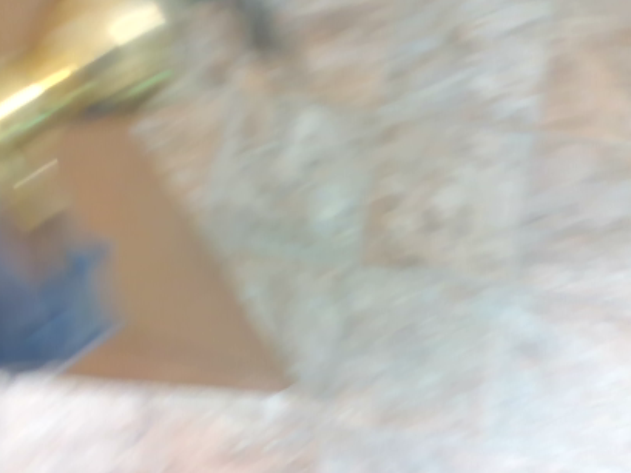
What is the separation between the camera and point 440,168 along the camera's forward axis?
122.7cm

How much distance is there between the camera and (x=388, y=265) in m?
1.207

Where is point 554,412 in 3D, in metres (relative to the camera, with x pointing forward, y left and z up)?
(1.174, -0.298, -0.220)

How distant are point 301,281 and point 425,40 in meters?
0.362

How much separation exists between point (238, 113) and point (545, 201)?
0.418m

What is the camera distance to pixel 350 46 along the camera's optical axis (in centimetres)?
125.7

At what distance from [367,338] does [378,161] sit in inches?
9.19

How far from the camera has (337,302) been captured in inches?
47.28

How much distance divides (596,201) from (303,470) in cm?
50.8

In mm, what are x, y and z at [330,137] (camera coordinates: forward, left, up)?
(1238, -20, 131)

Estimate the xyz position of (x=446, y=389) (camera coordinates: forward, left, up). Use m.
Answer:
(1.179, -0.165, -0.193)

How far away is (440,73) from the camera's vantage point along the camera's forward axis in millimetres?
1247

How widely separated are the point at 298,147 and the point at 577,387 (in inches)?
18.51

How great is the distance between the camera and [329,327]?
1196mm

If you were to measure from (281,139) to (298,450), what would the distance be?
0.405 metres

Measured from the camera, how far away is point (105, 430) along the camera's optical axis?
118.2 cm

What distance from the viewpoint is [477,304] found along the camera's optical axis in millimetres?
1197

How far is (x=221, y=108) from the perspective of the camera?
1.249 metres
